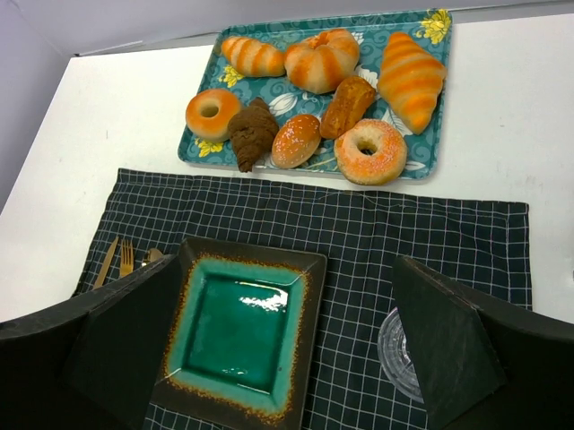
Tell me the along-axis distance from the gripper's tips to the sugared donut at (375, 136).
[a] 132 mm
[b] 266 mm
b
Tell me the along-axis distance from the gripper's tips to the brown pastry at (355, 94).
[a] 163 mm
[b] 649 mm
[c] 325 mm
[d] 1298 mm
c
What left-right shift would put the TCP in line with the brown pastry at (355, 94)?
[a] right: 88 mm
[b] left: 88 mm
a
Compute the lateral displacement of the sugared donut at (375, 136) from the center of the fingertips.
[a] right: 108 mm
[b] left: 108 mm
a
